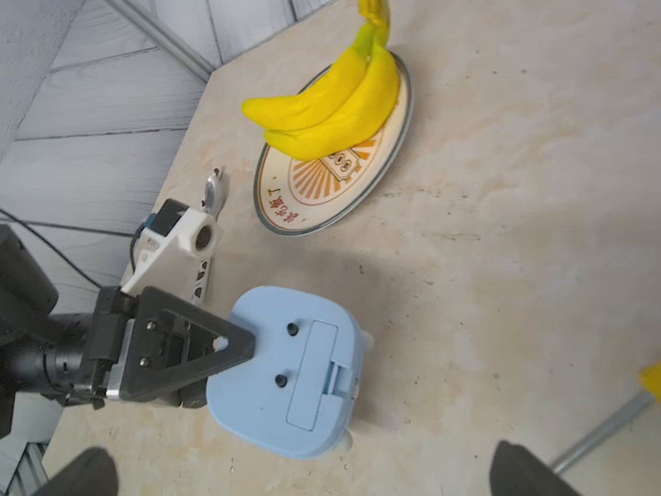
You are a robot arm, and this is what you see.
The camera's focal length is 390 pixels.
Operator: I need the distance between the fingertips and the plate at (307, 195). Round it. Write numbers in words.
Robot: Thirty-one centimetres.
